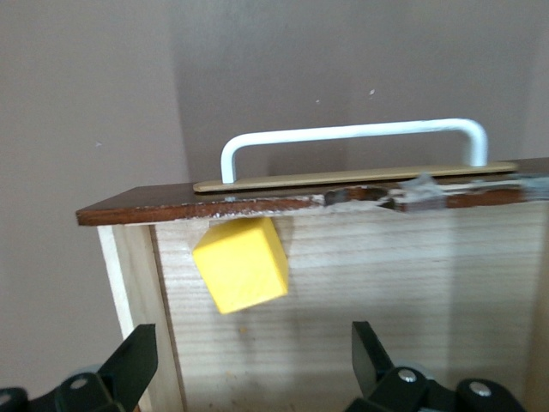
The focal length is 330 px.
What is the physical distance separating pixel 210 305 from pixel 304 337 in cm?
8.0

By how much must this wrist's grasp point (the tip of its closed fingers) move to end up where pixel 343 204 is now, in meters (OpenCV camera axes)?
(0.046, -0.061, 0.010)

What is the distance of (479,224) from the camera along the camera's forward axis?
23.7cm

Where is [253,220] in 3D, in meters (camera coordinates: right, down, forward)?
(-0.015, 0.008, 0.213)

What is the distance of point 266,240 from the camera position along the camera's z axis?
20.0 cm

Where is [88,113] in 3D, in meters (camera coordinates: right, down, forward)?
(-0.192, -0.096, 0.336)

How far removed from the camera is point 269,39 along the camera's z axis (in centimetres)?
31.2

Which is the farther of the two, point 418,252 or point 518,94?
point 518,94

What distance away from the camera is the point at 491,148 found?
13.20 inches

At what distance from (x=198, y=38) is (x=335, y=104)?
0.479 feet

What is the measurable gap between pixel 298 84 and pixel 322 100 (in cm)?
2.8

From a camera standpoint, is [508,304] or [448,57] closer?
[508,304]

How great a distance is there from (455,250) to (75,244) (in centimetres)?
38.6

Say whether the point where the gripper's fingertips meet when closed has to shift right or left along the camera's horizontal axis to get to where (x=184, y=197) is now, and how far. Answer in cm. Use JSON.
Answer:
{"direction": "left", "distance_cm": 4.3}

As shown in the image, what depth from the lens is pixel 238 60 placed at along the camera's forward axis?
31.9 centimetres

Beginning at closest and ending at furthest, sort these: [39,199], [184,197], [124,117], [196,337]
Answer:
1. [184,197]
2. [196,337]
3. [124,117]
4. [39,199]

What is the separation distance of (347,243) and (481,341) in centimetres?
14.1

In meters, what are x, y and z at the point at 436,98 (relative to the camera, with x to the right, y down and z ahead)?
(0.156, -0.107, 0.323)

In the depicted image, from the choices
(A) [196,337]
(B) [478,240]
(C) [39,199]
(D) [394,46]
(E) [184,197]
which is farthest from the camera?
(C) [39,199]

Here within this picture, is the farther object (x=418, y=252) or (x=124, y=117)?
(x=124, y=117)

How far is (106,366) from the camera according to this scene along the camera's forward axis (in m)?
0.114

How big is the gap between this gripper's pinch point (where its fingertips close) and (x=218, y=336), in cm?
12.3

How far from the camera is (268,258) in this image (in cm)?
20.3

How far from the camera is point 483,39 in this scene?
1.002 feet

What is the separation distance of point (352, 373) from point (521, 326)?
140 millimetres

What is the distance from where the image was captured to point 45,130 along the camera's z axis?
342 mm

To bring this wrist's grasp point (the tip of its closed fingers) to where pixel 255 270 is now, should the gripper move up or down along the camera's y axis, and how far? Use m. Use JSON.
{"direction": "up", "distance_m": 0.020}
